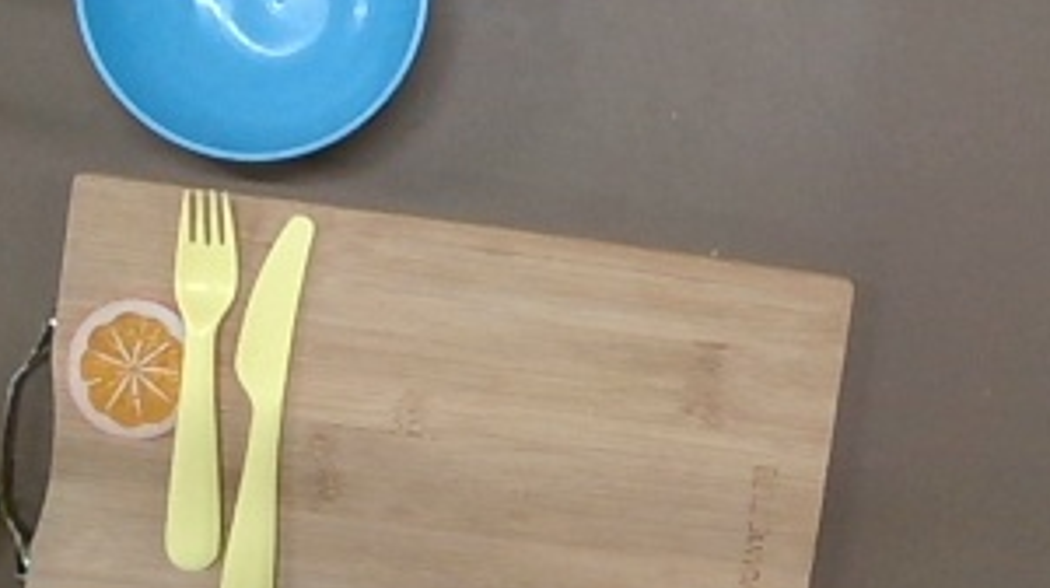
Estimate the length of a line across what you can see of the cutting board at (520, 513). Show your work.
Real size ~ 32.4 cm
Opposite edges: (55, 452), (815, 552)
Size in pixels = sqrt((815 - 55)**2 + (552 - 452)**2) = 767 px
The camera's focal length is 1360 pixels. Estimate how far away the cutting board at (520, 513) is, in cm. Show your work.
Distance from the camera = focal length * real size / size in pixels = 1360 * 32.4 / 767 = 57.4 cm
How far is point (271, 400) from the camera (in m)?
0.566
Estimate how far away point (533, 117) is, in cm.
57.9
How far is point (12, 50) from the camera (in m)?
0.567
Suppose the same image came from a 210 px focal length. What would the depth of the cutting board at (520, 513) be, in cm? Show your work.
Distance from the camera = focal length * real size / size in pixels = 210 * 32.4 / 767 = 8.9 cm
